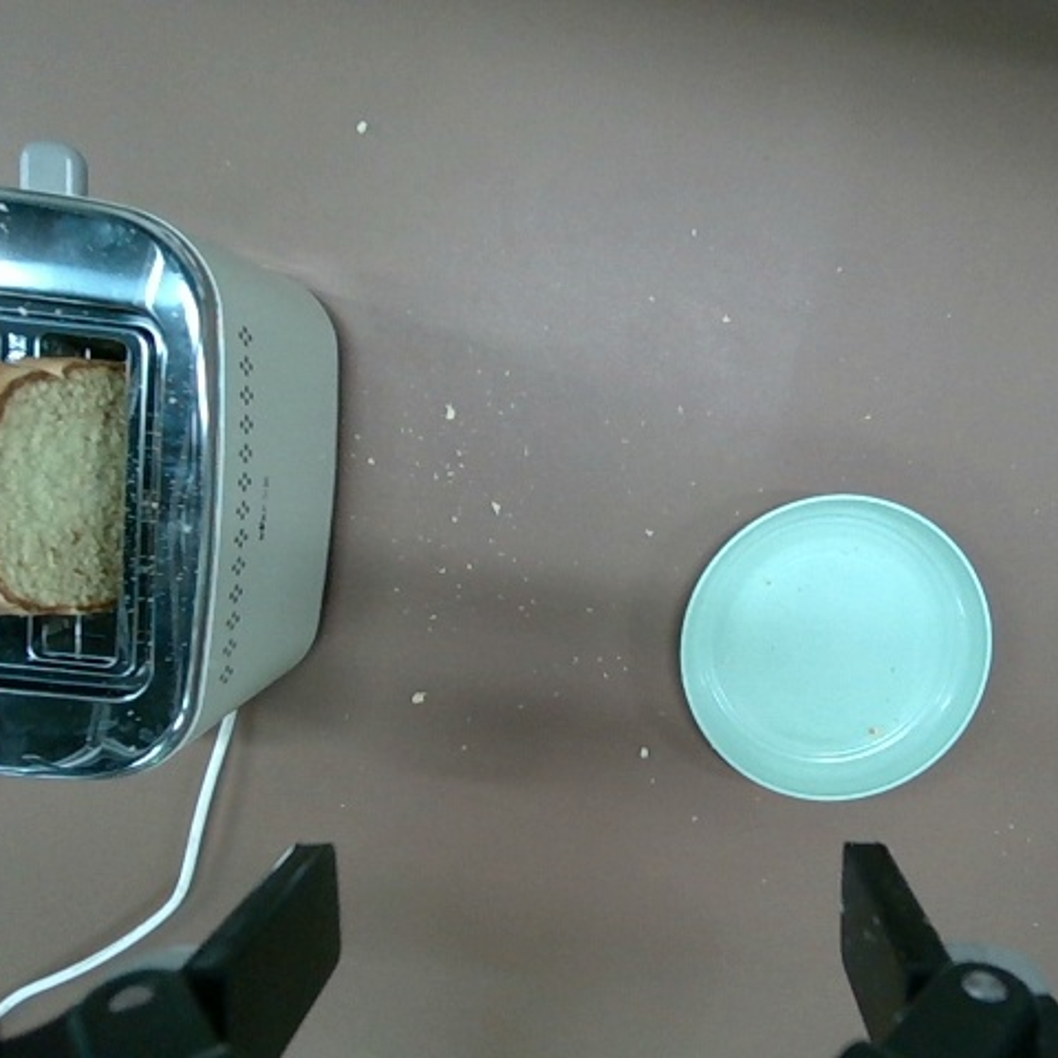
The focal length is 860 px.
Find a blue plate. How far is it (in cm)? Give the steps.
Position in the image: (838, 627)
Endpoints: (682, 648), (990, 648)
Apparent span = 990 - 682 = 308 px
Actual span ≈ 19.8 cm
Depth = focal length * actual span / apparent span = 860 * 19.8 / 308 = 55.3 cm
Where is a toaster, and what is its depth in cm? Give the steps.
Position in the image: (49, 270)
Endpoints: (136, 210), (136, 770)
Apparent span = 770 - 210 = 560 px
Actual span ≈ 23.8 cm
Depth = focal length * actual span / apparent span = 860 * 23.8 / 560 = 36.5 cm
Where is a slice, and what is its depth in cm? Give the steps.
Position in the image: (34, 435)
Endpoints: (31, 360), (31, 613)
Apparent span = 613 - 360 = 253 px
Actual span ≈ 10.0 cm
Depth = focal length * actual span / apparent span = 860 * 10.0 / 253 = 34.0 cm
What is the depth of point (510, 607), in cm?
55.0
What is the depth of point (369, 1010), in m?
0.583
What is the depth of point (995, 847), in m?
0.585
